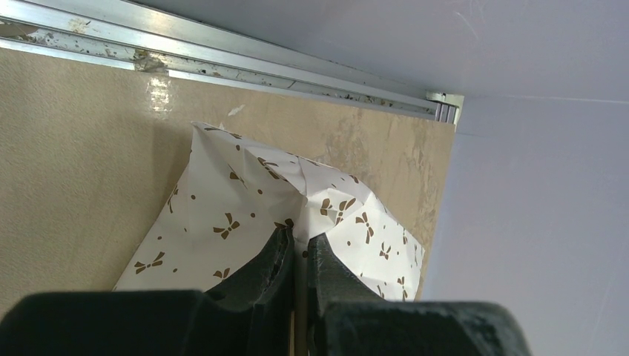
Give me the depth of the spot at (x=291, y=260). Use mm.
Looks like 109 mm.
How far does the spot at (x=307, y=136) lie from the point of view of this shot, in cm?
The depth is 28.5 cm.
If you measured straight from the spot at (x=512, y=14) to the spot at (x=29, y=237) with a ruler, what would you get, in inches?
Estimated: 11.3 in.
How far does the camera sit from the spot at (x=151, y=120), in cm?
It's roughly 19.0 cm from the lens.
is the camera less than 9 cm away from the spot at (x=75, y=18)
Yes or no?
No
